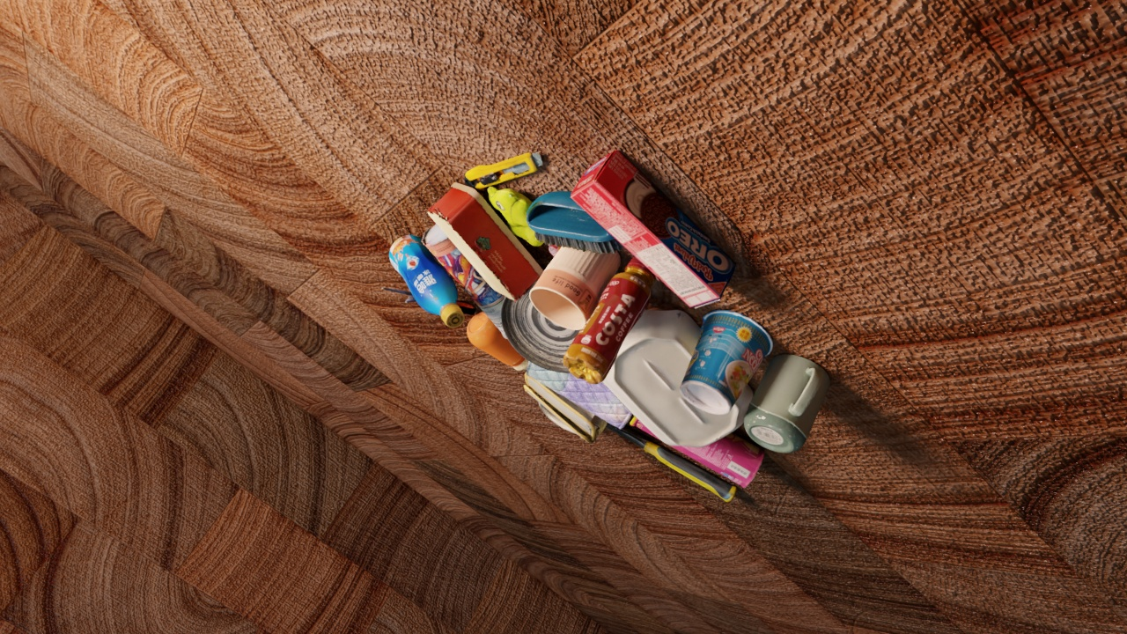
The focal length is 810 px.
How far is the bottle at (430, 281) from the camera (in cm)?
124.1
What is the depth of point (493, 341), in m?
1.39
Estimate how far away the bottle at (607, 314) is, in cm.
101.0
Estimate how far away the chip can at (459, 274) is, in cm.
123.3
